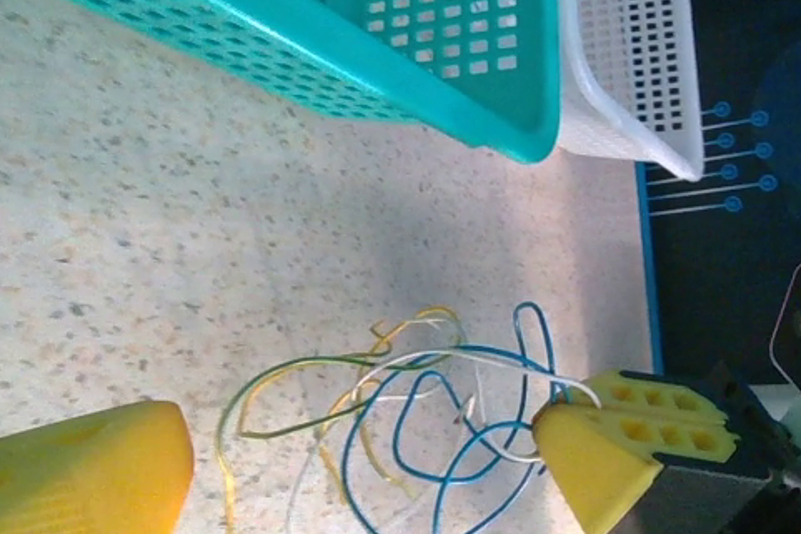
**Is the teal basket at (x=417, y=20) to the gripper's left or to its right?**
Left

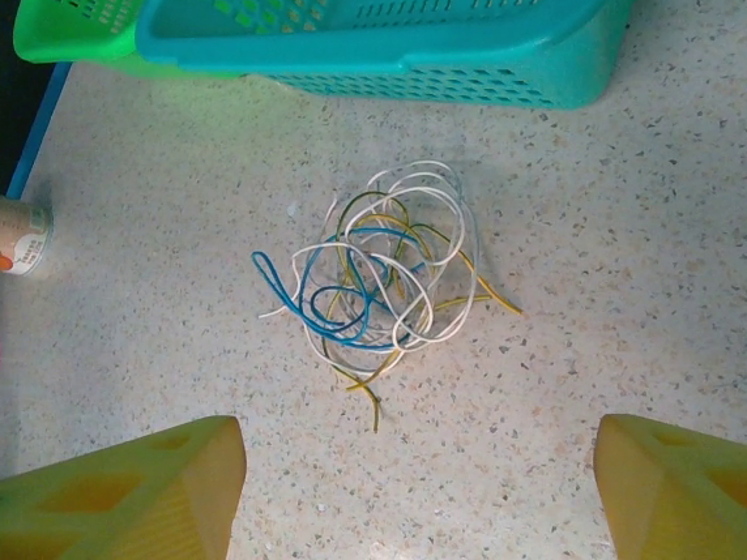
**Is the teal basket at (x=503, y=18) to the gripper's left or to its right?**
Right

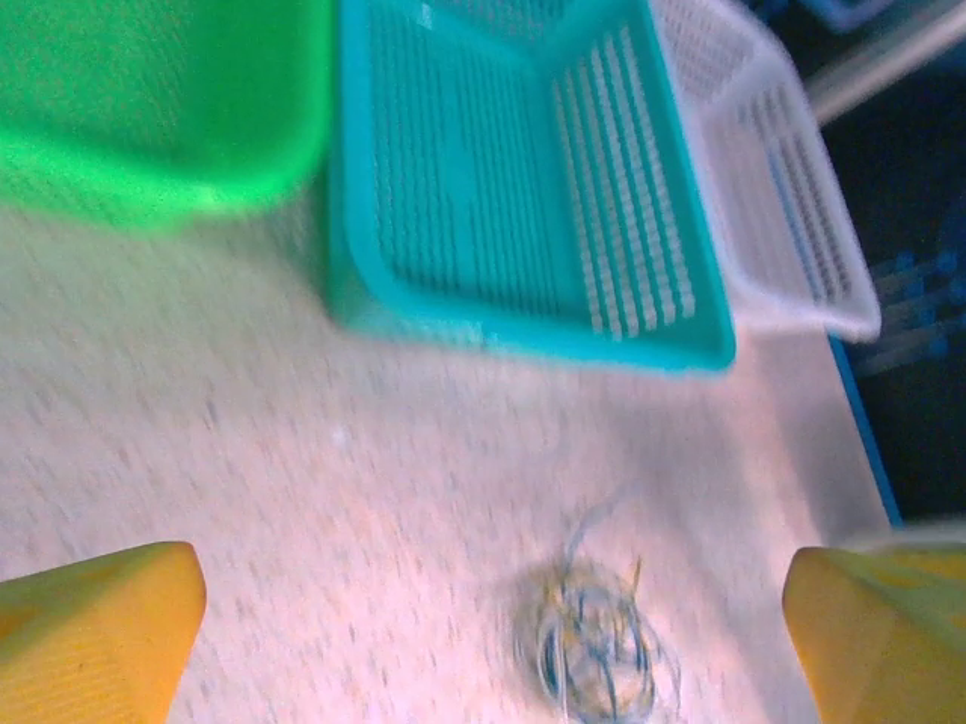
**Is the green basket at (x=153, y=112) to the gripper's left or to its right?**
Left

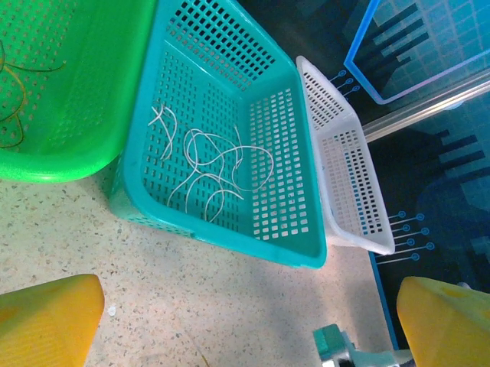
**Is the green basket at (x=66, y=131) to the gripper's left or to its right?**
Left

